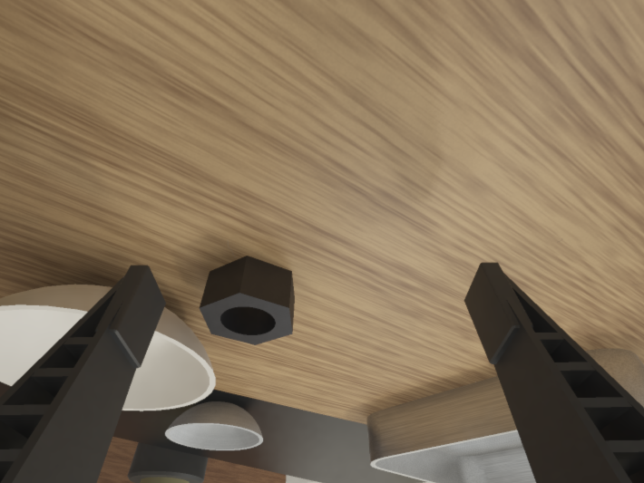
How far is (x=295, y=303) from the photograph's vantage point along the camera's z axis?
18.2 centimetres

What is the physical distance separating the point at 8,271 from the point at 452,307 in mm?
218

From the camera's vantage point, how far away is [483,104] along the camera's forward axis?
0.10 meters

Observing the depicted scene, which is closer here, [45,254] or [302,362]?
[45,254]

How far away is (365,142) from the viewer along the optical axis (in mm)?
115

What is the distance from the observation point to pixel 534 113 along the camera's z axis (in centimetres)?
10.8

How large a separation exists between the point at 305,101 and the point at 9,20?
0.256 ft

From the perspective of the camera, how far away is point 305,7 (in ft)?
0.29

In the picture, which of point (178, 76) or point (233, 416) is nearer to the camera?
point (178, 76)

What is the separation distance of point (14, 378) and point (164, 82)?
0.19 m

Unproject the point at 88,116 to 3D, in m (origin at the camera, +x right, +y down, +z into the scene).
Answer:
(-0.072, -0.039, 0.108)

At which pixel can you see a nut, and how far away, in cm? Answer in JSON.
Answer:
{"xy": [249, 291], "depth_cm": 14.4}

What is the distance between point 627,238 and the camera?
0.484 feet

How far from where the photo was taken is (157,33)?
92 millimetres

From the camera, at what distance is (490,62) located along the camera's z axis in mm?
97

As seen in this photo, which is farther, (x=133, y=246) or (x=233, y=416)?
(x=233, y=416)

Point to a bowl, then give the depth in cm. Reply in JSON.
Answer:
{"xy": [41, 329], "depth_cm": 18.5}

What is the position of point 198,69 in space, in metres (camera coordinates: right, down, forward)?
(-0.035, -0.048, 0.098)

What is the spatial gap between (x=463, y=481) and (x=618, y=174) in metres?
0.39

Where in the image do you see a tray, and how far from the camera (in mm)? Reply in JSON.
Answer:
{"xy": [470, 422], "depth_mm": 245}
